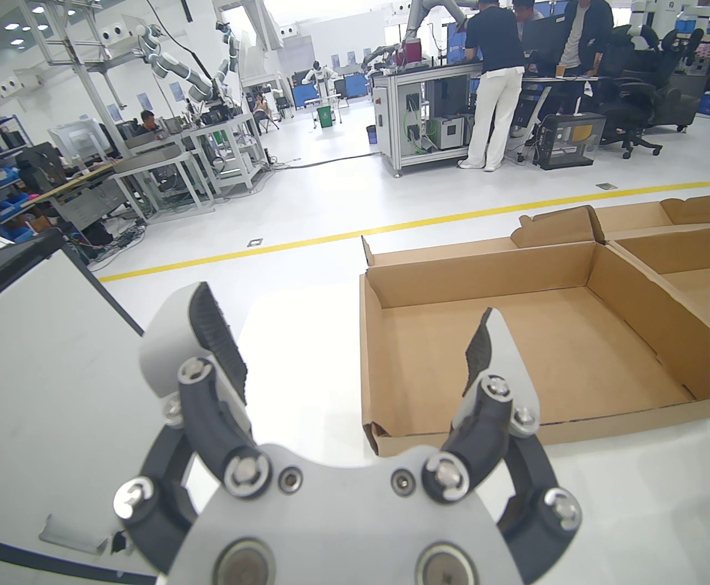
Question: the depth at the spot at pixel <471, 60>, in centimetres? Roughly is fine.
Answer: About 234 cm.

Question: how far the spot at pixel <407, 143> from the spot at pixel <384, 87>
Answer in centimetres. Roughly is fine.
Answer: About 58 cm.

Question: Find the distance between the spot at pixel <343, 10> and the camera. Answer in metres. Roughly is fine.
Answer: About 4.28 m.

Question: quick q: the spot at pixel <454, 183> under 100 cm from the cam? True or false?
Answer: False.

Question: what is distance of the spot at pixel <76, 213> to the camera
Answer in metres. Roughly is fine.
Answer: About 2.68 m.

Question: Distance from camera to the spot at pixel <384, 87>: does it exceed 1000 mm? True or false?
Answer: True.

